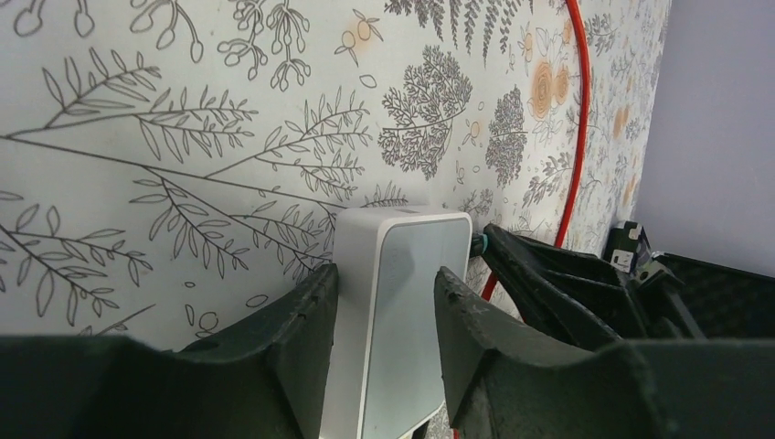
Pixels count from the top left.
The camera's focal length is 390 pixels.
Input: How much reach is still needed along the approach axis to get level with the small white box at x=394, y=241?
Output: approx. 6 mm
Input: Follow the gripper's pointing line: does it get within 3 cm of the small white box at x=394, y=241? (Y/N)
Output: Y
